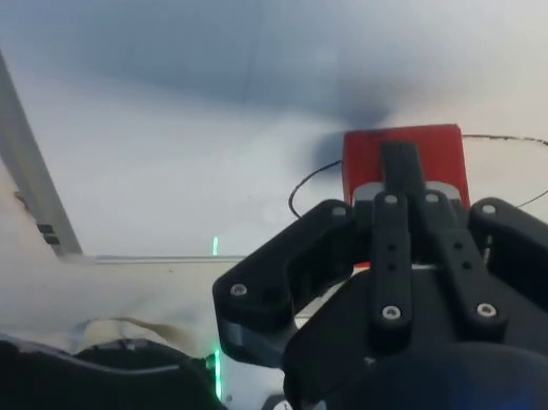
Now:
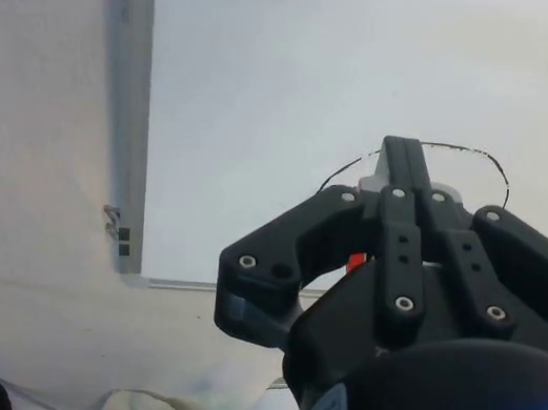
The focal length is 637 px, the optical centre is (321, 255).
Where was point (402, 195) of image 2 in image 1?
moved
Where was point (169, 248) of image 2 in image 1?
[111, 234]
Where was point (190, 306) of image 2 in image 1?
[158, 265]
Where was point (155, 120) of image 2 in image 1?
[39, 125]
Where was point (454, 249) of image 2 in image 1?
moved
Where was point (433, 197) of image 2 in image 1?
moved
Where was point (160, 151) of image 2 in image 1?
[61, 156]
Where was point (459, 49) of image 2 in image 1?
[519, 29]
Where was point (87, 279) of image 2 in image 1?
[22, 251]
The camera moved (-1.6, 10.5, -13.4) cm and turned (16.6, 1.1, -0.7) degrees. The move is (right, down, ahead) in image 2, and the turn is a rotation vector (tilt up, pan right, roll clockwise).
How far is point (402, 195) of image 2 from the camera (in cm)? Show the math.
Same point in image 1: it moved, so can't triangulate
Estimated depth ≈ 19.0 cm
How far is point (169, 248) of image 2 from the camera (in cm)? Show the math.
Same point in image 1: (111, 234)
Lens distortion: small
With the camera's turn undone = (111, 234) rotated by (-16.6, -1.1, 0.7) degrees = (89, 420)
Parallax in y = 420 - 248 = 172 px
Pixels from centre = 420 - 255 = 165 px
Depth = (focal length · move down - pixels from centre · move ahead) / parallax = (637 · 10.5 - 165 · (-13.4)) / 172 = (6688.5 - (-2211)) / 172 = 8899.5 / 172 = 51.7 cm
